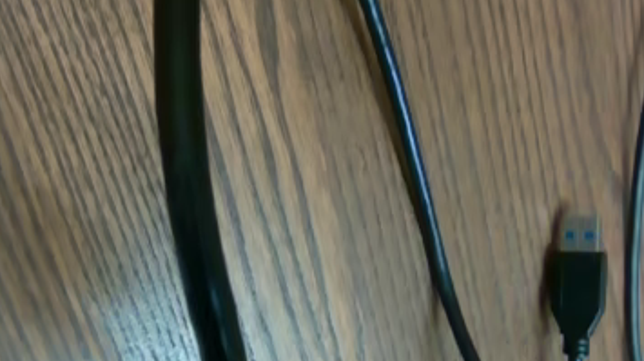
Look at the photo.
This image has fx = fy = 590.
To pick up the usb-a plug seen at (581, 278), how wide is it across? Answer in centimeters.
2 cm
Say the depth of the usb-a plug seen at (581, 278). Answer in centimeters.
20 cm
